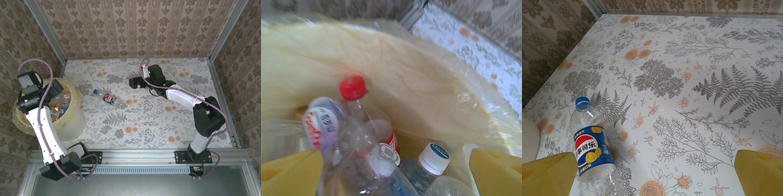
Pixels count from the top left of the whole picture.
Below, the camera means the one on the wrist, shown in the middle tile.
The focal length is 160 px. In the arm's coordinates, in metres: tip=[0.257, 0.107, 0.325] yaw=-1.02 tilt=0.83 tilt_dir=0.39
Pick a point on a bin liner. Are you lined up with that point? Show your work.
Bin liner: pixel (403, 82)
Spot straight below the gripper: (383, 157)
Offset right in the image ≈ 0.018 m
Offset up in the image ≈ 0.073 m
Image right, in the arm's axes = (cos(yaw), sin(yaw)) = (cos(-1.02), sin(-1.02)) = (0.523, -0.852)
Image up, in the arm's axes = (-sin(yaw), cos(yaw)) = (0.852, 0.523)
Move = offset right × image right + offset up × image up = 0.018 × (0.523, -0.852) + 0.073 × (0.852, 0.523) = (0.072, 0.023) m
Goal = tip + move = (0.257, 0.107) + (0.072, 0.023) = (0.329, 0.130) m
Distance to move = √(0.072² + 0.023²) = 0.076 m
Lined up (within 0.02 m)? 0.076 ≥ 0.02, so no
